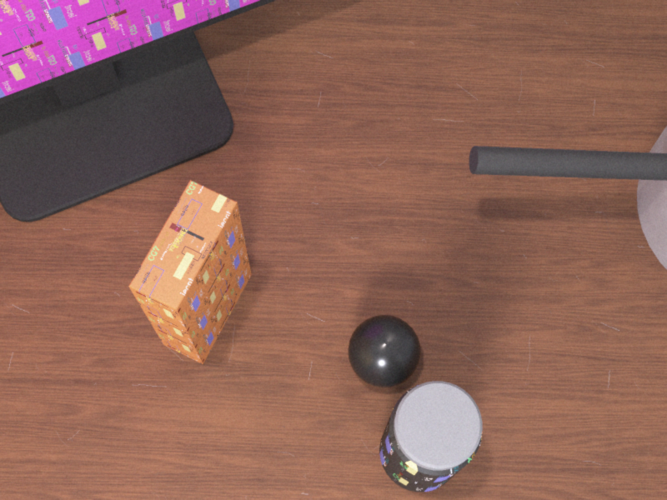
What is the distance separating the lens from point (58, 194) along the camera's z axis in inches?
37.22

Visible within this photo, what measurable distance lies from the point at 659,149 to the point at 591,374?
0.201 m

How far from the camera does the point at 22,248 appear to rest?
0.940 m

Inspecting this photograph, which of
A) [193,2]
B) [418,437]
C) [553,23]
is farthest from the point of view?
[553,23]

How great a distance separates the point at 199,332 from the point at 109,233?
162 mm

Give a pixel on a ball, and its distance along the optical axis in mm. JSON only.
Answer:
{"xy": [384, 351], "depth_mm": 855}

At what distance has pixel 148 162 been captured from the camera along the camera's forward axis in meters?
0.956

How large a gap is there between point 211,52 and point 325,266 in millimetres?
236

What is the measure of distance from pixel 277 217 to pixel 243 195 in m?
0.038

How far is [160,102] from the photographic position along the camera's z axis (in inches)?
38.39

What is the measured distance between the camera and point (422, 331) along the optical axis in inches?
36.30

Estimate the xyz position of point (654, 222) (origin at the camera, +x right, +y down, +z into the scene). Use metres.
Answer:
(0.278, -0.024, 0.923)

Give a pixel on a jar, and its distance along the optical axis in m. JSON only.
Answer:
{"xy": [430, 436], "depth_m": 0.744}

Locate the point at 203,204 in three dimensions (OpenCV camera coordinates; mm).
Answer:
(-93, -32, 761)

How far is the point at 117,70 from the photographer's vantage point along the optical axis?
98.4 centimetres

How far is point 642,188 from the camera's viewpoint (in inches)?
37.26

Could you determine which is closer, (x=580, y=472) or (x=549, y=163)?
(x=549, y=163)

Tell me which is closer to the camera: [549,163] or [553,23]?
[549,163]

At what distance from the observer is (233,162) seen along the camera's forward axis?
96.9 centimetres
